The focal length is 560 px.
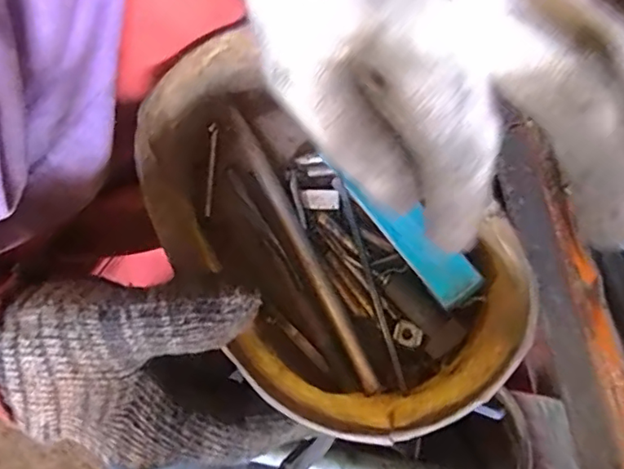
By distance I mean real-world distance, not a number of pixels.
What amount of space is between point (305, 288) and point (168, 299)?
0.08 m

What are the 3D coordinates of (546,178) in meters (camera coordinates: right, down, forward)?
(0.125, -0.030, 0.299)

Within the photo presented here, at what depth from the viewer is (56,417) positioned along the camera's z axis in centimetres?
23.6

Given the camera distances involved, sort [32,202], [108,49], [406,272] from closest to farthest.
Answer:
[108,49] → [32,202] → [406,272]

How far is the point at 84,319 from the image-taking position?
222mm

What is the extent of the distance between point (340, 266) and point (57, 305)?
13.5 cm

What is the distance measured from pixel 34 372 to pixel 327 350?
0.436 ft

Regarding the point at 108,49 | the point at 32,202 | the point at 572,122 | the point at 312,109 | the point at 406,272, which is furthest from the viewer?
the point at 406,272

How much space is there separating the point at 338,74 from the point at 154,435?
0.548ft

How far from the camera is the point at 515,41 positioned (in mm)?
170

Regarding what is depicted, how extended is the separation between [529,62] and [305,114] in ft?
0.26

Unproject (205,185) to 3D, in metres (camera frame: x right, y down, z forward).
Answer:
(-0.057, -0.026, 0.299)

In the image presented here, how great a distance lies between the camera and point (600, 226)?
186mm

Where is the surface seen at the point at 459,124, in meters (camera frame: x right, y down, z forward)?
(0.044, -0.033, 0.168)

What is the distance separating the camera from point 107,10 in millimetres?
218

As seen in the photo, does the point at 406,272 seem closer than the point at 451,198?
No

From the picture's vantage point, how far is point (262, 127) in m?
0.30

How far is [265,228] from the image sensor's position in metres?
0.29

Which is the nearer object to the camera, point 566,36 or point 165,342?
point 566,36

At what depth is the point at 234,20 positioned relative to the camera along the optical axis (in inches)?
9.60

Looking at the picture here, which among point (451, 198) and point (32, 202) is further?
point (32, 202)

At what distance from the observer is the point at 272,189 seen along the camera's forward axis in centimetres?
29.0

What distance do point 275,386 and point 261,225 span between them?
0.08m
